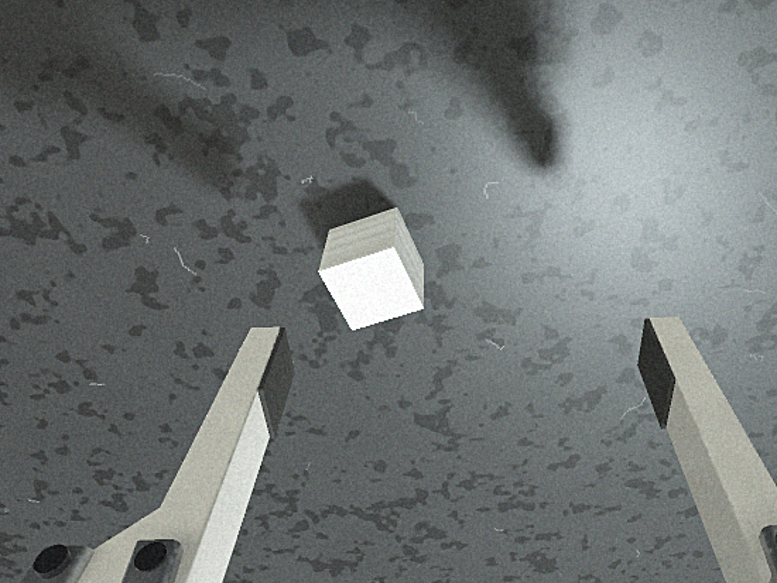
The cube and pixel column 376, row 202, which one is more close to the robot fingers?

cube

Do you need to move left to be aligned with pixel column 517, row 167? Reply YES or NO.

NO

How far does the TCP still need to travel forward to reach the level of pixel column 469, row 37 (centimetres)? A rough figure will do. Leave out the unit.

5

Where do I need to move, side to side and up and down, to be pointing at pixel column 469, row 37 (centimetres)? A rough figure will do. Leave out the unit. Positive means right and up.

[+0, +6]

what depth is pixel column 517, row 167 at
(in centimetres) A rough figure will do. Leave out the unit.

18

